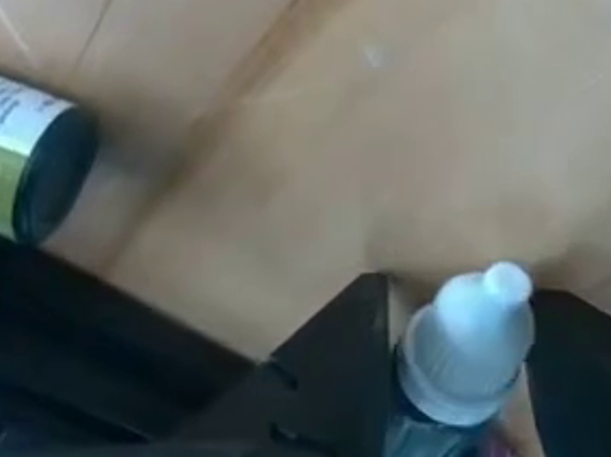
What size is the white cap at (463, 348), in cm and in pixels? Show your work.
Real size ≈ 2.4 cm
Endpoints: (434, 416), (500, 264)
Size in pixels = √((500 - 434)² + (416 - 264)²) = 166 px
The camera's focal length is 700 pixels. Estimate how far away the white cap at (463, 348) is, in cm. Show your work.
Distance from the camera = focal length · real size / size in pixels = 700 · 2.4 / 166 = 10.1 cm
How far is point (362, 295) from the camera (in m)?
0.10
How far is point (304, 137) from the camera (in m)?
0.09
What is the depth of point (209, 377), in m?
0.12
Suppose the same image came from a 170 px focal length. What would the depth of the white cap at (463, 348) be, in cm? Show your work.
Distance from the camera = focal length · real size / size in pixels = 170 · 2.4 / 166 = 2.5 cm
